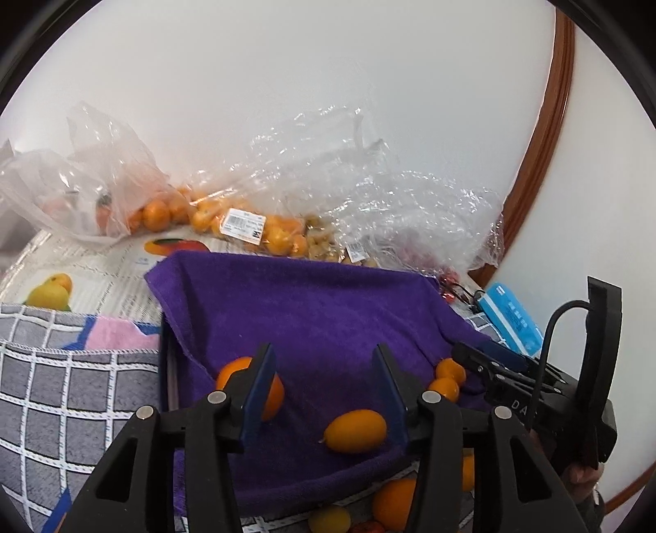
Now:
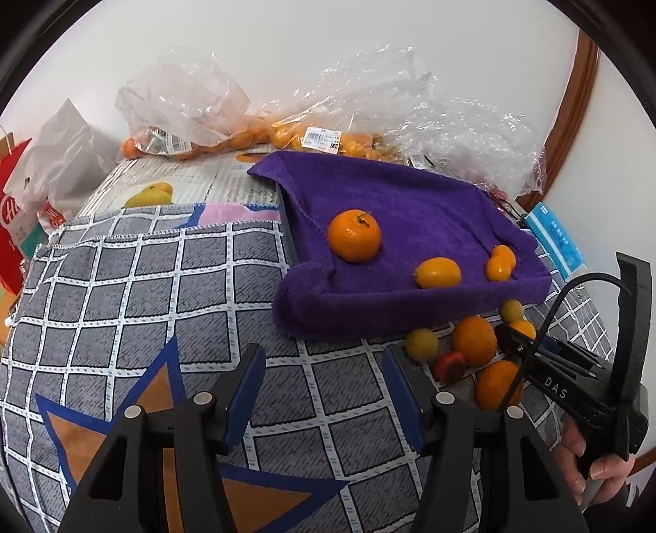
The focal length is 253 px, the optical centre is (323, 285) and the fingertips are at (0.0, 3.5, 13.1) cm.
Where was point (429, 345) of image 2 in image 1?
[338, 528]
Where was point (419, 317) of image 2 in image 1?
[326, 497]
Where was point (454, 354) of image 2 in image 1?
[371, 529]
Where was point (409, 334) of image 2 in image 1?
[315, 513]
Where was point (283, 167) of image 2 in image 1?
[176, 281]
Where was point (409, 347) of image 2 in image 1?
[314, 528]
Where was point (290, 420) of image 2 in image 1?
out of view
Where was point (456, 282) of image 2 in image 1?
[379, 438]
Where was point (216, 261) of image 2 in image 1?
[97, 406]
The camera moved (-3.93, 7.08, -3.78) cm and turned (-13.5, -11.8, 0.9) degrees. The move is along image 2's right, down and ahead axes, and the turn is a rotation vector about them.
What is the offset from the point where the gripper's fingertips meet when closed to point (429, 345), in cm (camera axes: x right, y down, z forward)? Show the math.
Match in image 1: (338, 528)
Lens distortion: too large to triangulate
Estimated depth ≈ 15.5 cm
Right of the camera ≈ 7.1 cm
Down from the camera ≈ 4.0 cm
Offset = (right, down, depth) − fingertips = (7.1, 4.0, 15.5) − (0.0, 3.5, 13.1) = (7.1, 0.5, 2.4) cm
Would closing now pinch that exact spot? no
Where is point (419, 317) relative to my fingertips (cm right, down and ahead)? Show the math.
Match in image 1: (326, 497)
Lens distortion: too large to triangulate
Estimated depth ≈ 16.6 cm
Right of the camera ≈ 6.6 cm
Down from the camera ≈ 2.3 cm
Offset = (right, down, depth) − fingertips = (6.6, 2.3, 16.6) − (0.0, 3.5, 13.1) = (6.6, -1.2, 3.5) cm
Would closing now pinch that exact spot? no
